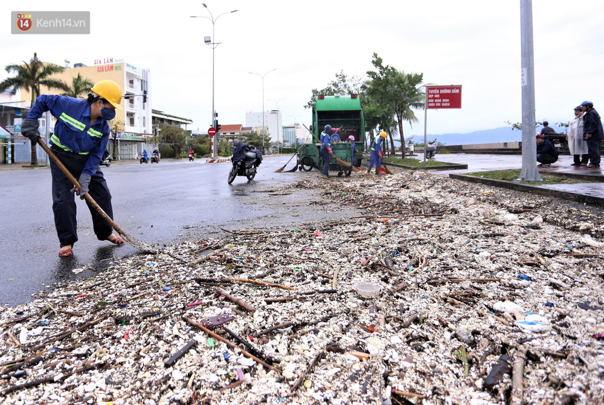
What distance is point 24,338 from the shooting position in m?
2.38

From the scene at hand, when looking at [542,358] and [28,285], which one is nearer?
[542,358]

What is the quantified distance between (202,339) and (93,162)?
2.76 metres

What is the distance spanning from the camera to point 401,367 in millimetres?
2059

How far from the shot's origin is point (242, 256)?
12.6 ft

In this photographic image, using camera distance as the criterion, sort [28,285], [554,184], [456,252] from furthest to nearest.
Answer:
1. [554,184]
2. [456,252]
3. [28,285]

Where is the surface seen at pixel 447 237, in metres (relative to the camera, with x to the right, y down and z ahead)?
(1.51, 0.37, 4.40)

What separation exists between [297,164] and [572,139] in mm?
10160

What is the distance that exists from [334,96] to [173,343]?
1697 cm

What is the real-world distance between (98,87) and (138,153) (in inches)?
2128

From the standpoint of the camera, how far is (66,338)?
7.73ft

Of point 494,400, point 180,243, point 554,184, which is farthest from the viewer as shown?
point 554,184

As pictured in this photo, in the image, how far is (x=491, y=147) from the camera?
30750 millimetres

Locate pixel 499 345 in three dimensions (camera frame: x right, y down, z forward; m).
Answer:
(1.02, 0.74, 2.20)

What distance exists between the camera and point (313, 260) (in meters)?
3.68

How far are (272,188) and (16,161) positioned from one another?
108ft

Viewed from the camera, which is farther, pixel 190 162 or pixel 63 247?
pixel 190 162

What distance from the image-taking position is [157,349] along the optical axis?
224 cm

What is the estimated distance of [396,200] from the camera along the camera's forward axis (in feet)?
24.4

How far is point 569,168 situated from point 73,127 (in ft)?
34.2

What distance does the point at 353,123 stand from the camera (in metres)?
18.2

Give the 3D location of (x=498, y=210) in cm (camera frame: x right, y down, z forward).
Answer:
(275, 11, 592)

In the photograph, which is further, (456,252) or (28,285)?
(456,252)
